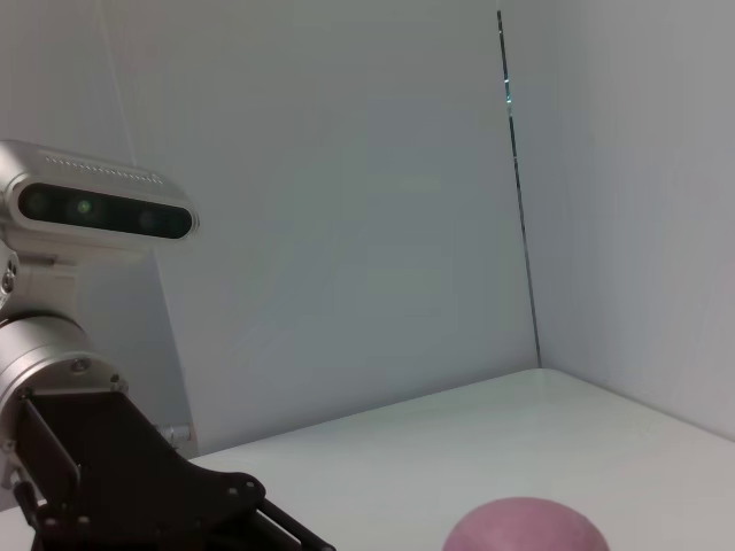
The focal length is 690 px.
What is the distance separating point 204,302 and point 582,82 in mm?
449

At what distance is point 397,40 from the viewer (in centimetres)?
78.1

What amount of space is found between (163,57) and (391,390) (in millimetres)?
441

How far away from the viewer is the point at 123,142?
70.0 cm

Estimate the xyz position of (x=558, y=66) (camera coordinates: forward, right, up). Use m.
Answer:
(0.730, 0.191, 0.220)

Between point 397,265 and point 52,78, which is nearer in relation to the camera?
point 52,78

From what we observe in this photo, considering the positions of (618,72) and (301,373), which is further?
(301,373)

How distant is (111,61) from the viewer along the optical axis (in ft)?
2.26

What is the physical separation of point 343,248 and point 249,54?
0.750ft

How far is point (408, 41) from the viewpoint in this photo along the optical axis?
78.5 cm

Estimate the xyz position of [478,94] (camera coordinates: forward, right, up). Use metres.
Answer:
(0.821, 0.121, 0.215)

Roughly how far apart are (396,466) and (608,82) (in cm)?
41.1

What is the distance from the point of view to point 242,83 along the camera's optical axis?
72.9 cm

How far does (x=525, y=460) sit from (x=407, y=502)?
116 mm

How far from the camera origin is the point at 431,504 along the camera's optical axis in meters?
0.56

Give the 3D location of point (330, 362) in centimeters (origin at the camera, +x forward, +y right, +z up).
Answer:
(79.7, -5.1, -9.8)

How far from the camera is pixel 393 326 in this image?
0.82 meters

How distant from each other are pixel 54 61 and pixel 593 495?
62.0cm

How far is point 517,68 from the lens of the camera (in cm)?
80.6

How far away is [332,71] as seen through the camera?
2.493 ft
